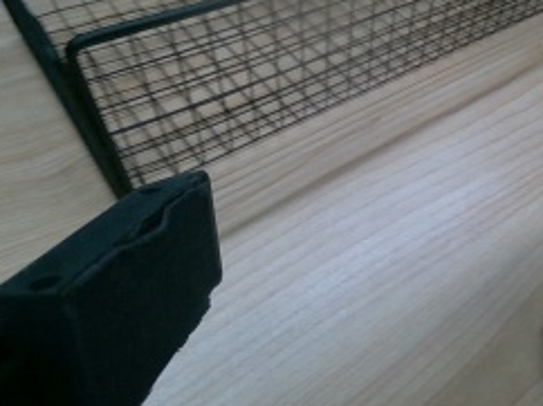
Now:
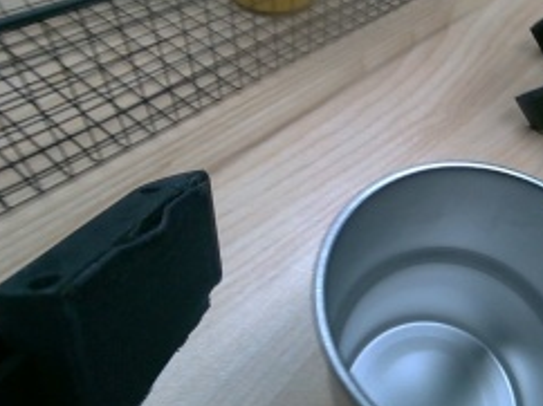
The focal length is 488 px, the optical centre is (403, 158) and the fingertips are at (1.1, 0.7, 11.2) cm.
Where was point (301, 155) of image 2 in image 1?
[494, 128]
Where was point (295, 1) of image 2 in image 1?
out of view
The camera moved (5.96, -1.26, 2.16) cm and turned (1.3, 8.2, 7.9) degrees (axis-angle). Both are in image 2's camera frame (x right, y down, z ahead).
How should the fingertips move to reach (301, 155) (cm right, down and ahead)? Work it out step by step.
Same point in image 1: (494, 128)
Lens distortion: small
Corrected for the turn = (494, 128) rotated by (-1.3, -8.2, -7.9) degrees = (419, 132)
Shift in x = 419 - 301 = 118 px
Pixels from centre = 419 - 403 = 16 px
Depth = (focal length × move right - pixels from centre × move ahead) / shift = (488 × 5.96 - 16 × 2.16) / 118 = (2908.48 - 34.56) / 118 = 2873.92 / 118 = 24.4 cm
Right of the camera = (x - centre x) × depth / focal length = (301 - 403) × 24.4 / 488 = -5.1 cm
Down from the camera = (y - centre y) × depth / focal length = (155 - 158) × 24.4 / 488 = -0.1 cm
Offset = (right, down, depth) - fingertips = (-5.1, -0.1, 24.4) - (1.1, 0.7, 11.2) = (-6.2, -0.8, 13.2) cm
Would the fingertips close on that exact spot? no
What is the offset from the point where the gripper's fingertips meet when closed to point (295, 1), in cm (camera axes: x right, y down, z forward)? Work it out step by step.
Same point in image 1: out of view, so can't triangulate
Estimated depth ≈ 32.7 cm
Right of the camera = (x - centre x) × depth / focal length = (295 - 403) × 32.7 / 488 = -7.2 cm
Down from the camera = (y - centre y) × depth / focal length = (1 - 158) × 32.7 / 488 = -10.5 cm
Offset = (right, down, depth) - fingertips = (-7.2, -10.5, 32.7) - (1.1, 0.7, 11.2) = (-8.3, -11.2, 21.5) cm
Would the fingertips close on that exact spot? no
